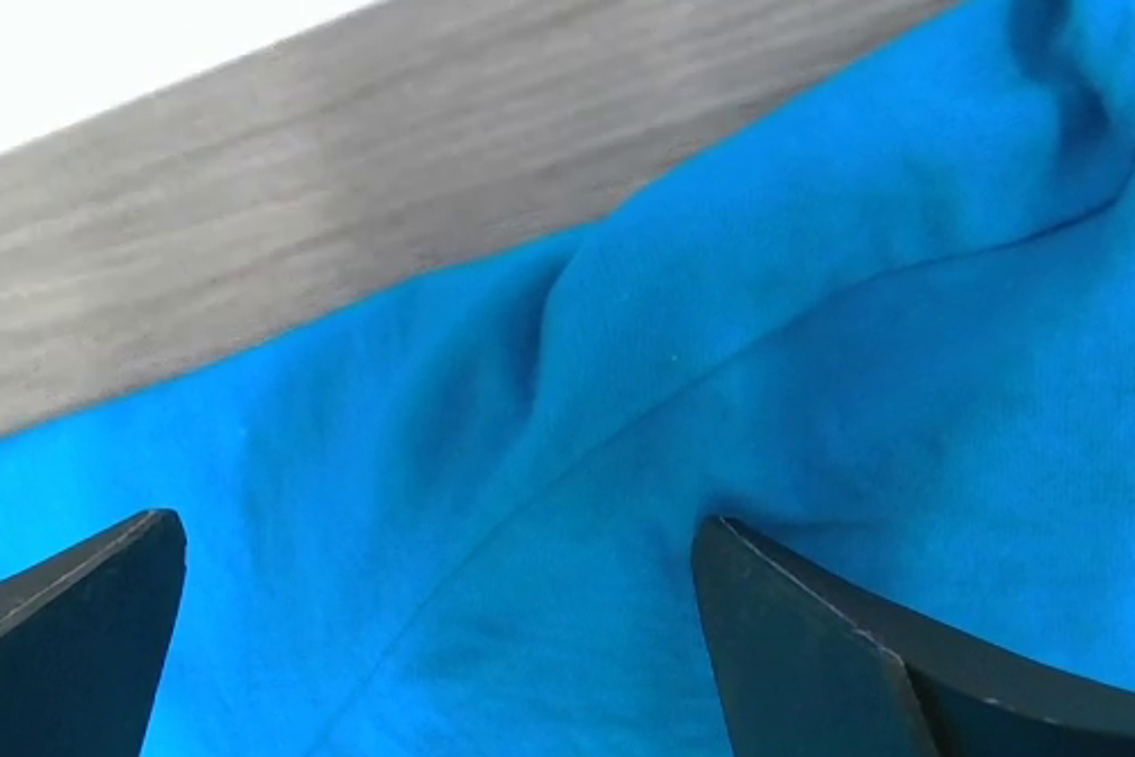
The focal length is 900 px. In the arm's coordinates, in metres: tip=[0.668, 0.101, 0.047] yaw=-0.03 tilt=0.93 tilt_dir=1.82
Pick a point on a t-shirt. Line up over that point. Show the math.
T-shirt: pixel (472, 637)
Spot straight below the gripper: (450, 530)
Offset right in the picture ≈ 0.003 m
Offset up in the picture ≈ -0.019 m
Picture right, in the arm's axes = (cos(yaw), sin(yaw)) = (cos(-0.03), sin(-0.03)) = (1.000, -0.030)
Picture up, in the arm's axes = (-sin(yaw), cos(yaw)) = (0.030, 1.000)
Move = offset right · picture right + offset up · picture up = 0.003 · (1.000, -0.030) + (-0.019) · (0.030, 1.000) = (0.002, -0.019) m
Goal = tip + move = (0.668, 0.101) + (0.002, -0.019) = (0.670, 0.082) m
Distance to move = √(0.002² + (-0.019)²) = 0.019 m
Already lined up (within 0.02 m)? 0.019 < 0.02, so yes
